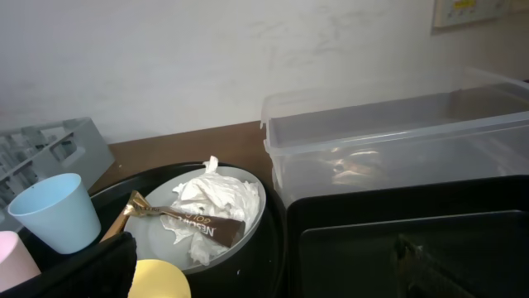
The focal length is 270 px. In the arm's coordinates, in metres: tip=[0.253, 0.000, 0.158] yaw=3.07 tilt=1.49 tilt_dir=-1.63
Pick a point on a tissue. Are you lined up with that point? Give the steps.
Tissue: pixel (216, 199)
Going straight down, the gripper lands: below the picture
Gap right in the picture ≈ -0.081 m
Gap up in the picture ≈ 0.196 m
Picture right, in the arm's axes = (cos(yaw), sin(yaw)) = (cos(3.07), sin(3.07)) = (-0.997, 0.072)
Picture up, in the arm's axes = (-sin(yaw), cos(yaw)) = (-0.072, -0.997)
Move = gap right * picture right + gap up * picture up = -0.081 * (-0.997, 0.072) + 0.196 * (-0.072, -0.997) = (0.067, -0.201) m
New position = tip + move = (0.253, 0.000) + (0.067, -0.201) = (0.320, -0.201) m
Distance to move = sqrt(0.067^2 + (-0.201)^2) = 0.212 m
Lined up (within 0.02 m)? 0.212 >= 0.02, so no
